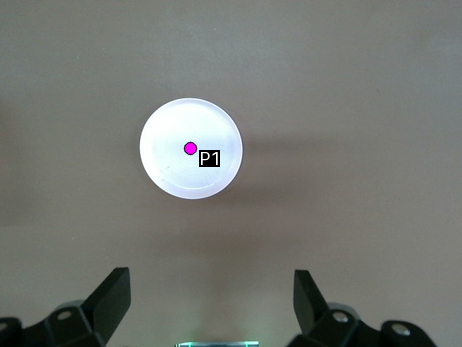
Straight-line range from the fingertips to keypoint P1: 379 millimeters.
